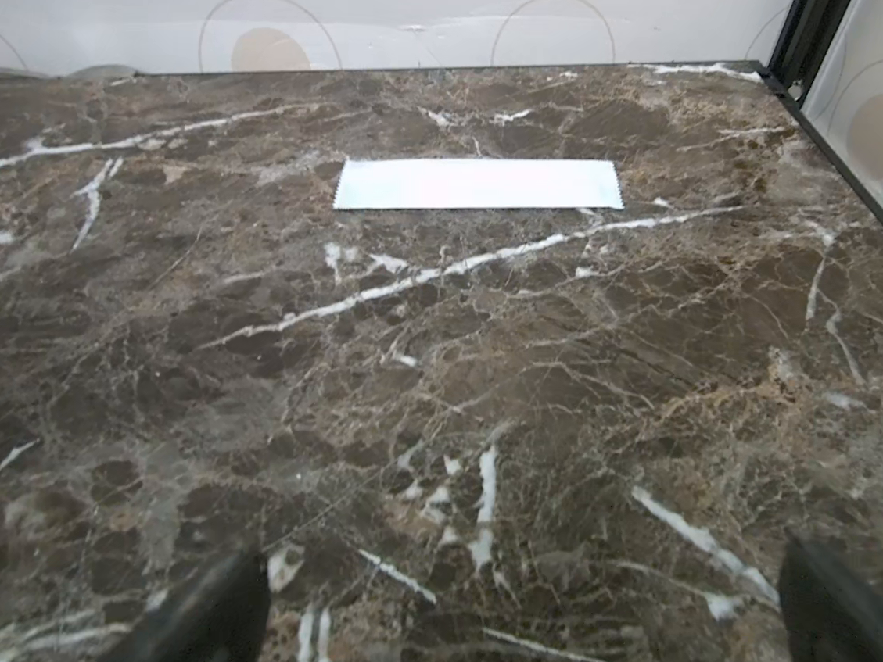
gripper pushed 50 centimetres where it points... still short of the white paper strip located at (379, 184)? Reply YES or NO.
NO

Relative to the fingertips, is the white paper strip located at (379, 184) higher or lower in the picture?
In the picture, the white paper strip located at (379, 184) appears higher than the fingertips.

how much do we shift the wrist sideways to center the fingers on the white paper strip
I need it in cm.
Looks like 8.2 centimetres left.

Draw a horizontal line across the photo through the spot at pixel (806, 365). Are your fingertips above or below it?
The fingertips appear below the spot at pixel (806, 365) in the photo.

